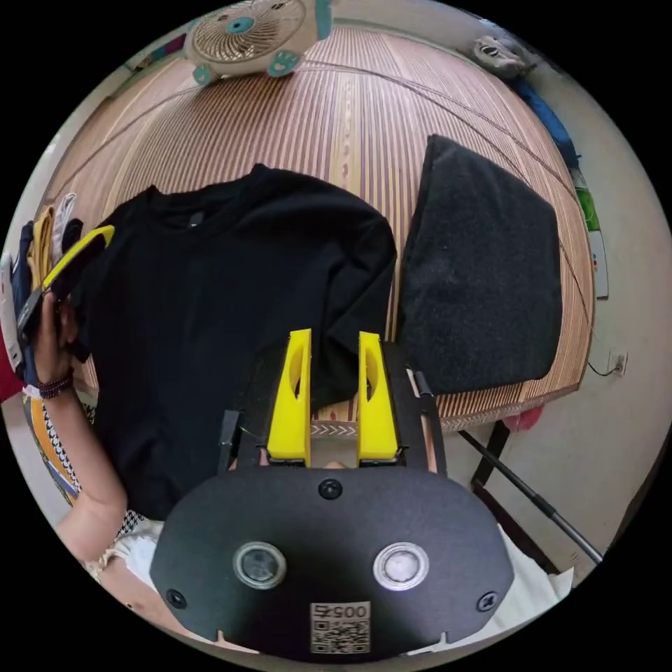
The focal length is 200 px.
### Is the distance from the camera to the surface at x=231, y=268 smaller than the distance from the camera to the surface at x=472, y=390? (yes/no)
yes

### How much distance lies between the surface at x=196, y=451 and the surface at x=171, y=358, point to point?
6.3 inches

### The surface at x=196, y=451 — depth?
9.6 inches

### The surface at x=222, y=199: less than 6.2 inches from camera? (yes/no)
no

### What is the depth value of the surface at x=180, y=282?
8.2 inches

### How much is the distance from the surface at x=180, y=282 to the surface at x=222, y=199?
5.0 inches

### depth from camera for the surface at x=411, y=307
8.3 inches

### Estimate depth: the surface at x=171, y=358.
9.0 inches

